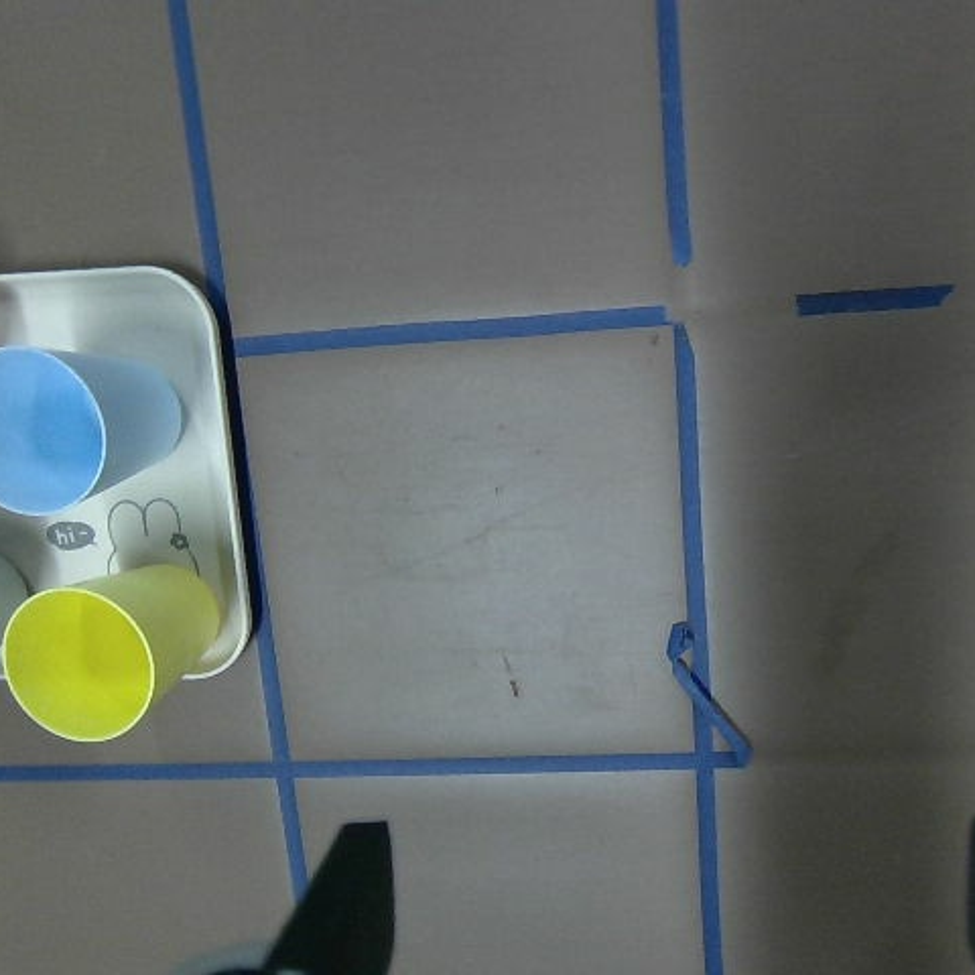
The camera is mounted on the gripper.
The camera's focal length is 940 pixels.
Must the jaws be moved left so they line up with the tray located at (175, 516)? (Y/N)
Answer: Y
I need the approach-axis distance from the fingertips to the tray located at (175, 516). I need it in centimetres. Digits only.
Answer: 35.4
